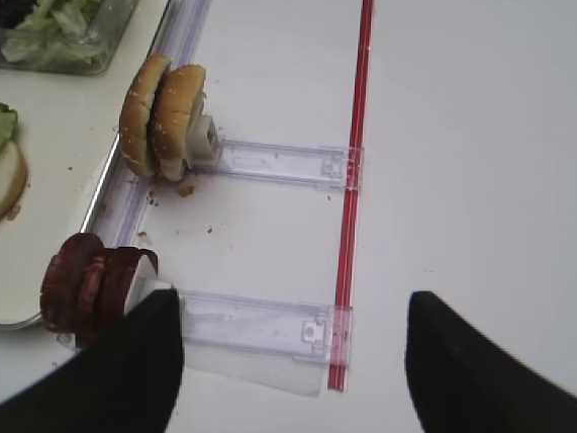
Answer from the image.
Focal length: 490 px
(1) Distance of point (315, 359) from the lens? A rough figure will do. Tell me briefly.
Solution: Around 33 cm.
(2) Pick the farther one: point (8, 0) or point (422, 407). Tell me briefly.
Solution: Point (8, 0) is deeper.
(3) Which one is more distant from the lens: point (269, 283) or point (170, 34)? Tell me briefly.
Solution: I'd go with point (170, 34).
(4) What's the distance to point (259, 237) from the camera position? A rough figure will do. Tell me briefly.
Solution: I'd estimate 37 cm.
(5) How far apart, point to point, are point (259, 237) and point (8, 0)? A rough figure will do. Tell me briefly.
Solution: Roughly 33 cm in a straight line.
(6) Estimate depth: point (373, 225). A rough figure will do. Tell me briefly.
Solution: Looks like 37 cm.
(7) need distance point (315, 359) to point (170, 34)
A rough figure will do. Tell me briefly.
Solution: It's about 33 cm.
